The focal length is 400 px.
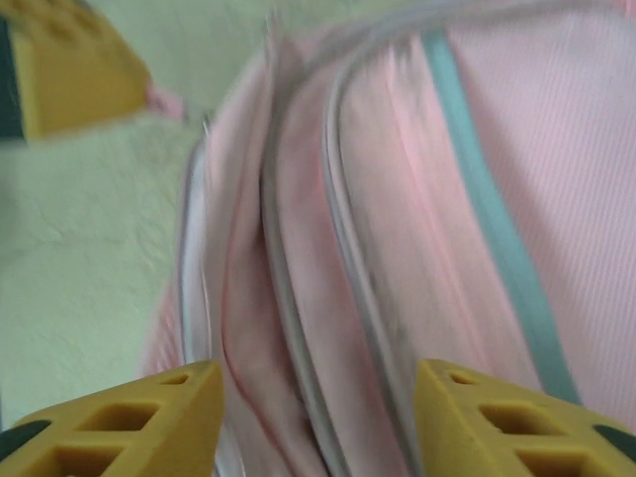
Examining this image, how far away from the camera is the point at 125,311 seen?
273mm

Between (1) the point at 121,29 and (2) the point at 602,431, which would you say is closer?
(2) the point at 602,431

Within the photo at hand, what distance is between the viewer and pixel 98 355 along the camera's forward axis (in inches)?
10.47

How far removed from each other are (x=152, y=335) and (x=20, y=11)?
0.645 ft

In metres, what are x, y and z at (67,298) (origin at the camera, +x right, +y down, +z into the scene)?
(-0.182, 0.044, 0.286)

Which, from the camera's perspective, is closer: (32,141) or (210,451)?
(210,451)

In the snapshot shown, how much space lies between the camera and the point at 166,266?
0.911 feet

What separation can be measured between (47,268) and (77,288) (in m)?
0.035

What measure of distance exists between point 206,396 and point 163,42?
36.4cm

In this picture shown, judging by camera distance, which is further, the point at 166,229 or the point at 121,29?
the point at 121,29

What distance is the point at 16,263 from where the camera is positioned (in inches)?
12.09

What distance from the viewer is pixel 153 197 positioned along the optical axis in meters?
0.300

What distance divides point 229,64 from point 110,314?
8.56 inches

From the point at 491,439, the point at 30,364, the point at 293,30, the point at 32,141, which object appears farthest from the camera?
the point at 293,30

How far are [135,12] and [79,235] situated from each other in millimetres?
228

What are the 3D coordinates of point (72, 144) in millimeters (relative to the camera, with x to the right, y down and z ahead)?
(-210, -81, 337)

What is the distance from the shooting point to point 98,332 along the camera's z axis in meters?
0.272

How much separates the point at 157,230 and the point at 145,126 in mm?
97

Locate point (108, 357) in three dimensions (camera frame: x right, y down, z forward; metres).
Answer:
(-0.140, 0.079, 0.264)

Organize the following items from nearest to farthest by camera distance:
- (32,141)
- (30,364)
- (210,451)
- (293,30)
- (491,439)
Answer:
1. (491,439)
2. (210,451)
3. (32,141)
4. (30,364)
5. (293,30)

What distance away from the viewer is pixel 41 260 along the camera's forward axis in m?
0.303

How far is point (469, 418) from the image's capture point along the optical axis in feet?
0.217

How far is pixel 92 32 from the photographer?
0.454 feet
